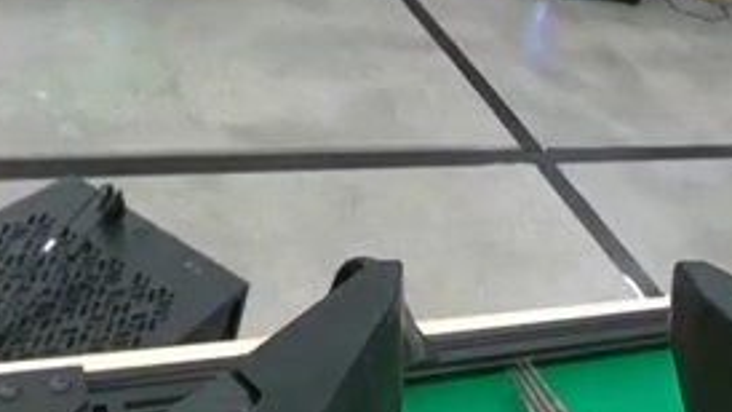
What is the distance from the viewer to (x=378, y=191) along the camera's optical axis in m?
1.964

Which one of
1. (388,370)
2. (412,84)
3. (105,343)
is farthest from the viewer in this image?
(412,84)

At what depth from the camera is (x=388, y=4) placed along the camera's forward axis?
2789mm

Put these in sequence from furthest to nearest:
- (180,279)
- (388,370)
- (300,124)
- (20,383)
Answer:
(300,124) > (180,279) > (20,383) > (388,370)

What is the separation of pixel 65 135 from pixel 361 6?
1.150 metres

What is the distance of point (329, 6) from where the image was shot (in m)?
2.673

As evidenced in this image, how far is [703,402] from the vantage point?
9.3 centimetres

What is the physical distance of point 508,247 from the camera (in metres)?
1.909

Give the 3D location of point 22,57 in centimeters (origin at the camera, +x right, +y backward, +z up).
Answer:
(-78.5, -207.1, 34.6)

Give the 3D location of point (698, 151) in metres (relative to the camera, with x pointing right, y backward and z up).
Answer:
(0.992, -2.483, 0.162)

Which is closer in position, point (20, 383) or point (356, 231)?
point (20, 383)

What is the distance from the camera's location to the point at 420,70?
8.115 feet

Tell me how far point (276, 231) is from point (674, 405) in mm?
1336

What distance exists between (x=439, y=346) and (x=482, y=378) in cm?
3.4

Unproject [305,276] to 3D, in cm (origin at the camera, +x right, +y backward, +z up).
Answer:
(-10.9, -169.8, -13.3)

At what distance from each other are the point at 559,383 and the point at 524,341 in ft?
0.104

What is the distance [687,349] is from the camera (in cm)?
9.8

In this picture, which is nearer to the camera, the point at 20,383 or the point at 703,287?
the point at 703,287

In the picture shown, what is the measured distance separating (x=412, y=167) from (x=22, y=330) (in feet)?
4.526

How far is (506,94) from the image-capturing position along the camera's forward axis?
8.102 ft

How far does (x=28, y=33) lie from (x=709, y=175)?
1838 mm

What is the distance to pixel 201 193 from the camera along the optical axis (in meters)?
1.827

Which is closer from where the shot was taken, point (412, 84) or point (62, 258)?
point (62, 258)
